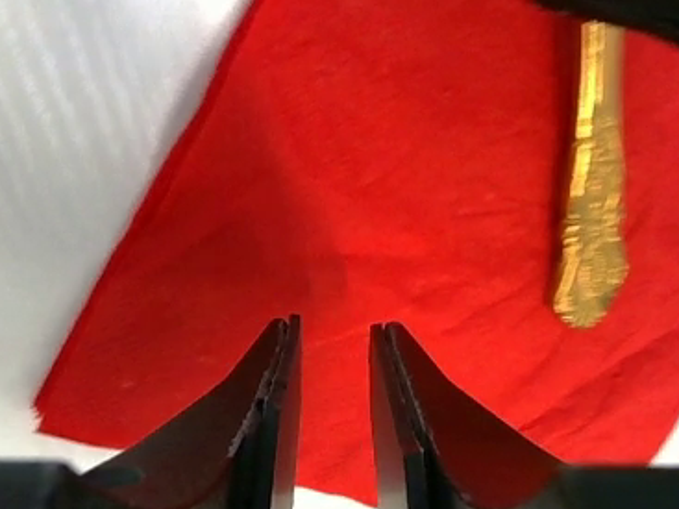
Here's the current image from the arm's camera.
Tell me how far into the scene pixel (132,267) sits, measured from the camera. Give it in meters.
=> Around 0.148m
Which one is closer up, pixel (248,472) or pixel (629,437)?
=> Pixel (248,472)
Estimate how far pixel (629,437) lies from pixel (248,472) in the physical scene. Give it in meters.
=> Around 0.198m
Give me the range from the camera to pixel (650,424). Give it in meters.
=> Around 0.240m
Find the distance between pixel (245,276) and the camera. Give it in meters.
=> Around 0.159m
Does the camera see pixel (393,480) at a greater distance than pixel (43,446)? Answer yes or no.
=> No
